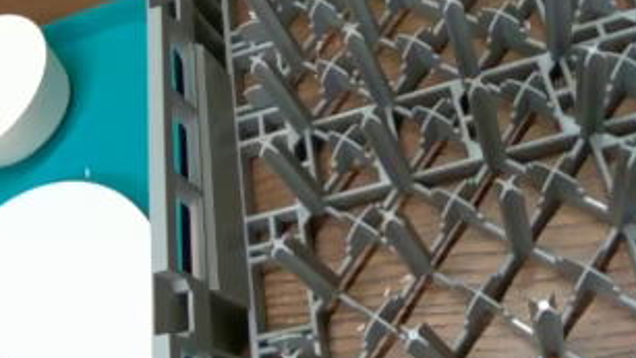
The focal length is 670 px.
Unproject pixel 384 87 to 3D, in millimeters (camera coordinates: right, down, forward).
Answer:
(39, -53, 389)

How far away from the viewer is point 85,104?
510 millimetres

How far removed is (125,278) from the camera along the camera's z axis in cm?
43.4

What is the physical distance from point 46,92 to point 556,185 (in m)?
0.348

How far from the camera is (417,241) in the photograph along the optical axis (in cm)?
33.0

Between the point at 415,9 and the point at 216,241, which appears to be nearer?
the point at 216,241

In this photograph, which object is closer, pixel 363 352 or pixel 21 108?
pixel 363 352

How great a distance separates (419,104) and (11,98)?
0.315 meters

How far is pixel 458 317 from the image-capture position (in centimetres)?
35.7

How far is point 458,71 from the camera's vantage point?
0.401 m

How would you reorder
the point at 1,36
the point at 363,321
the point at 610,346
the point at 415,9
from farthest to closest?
the point at 1,36
the point at 415,9
the point at 363,321
the point at 610,346

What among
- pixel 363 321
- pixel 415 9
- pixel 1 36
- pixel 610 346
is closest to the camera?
pixel 610 346

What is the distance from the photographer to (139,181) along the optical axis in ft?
1.524

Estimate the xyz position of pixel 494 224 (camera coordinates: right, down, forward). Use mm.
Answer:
(97, 25, 369)

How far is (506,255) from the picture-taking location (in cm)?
35.9

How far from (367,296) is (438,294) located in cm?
3.9

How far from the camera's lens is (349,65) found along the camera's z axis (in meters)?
0.423

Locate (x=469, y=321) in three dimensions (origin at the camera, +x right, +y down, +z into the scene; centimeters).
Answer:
(7.6, 7.2, 34.1)

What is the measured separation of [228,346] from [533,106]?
217 millimetres

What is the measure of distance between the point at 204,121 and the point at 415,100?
12.8cm

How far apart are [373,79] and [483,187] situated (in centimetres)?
8.6

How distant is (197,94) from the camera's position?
0.406 m

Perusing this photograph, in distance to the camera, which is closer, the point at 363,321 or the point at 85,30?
the point at 363,321
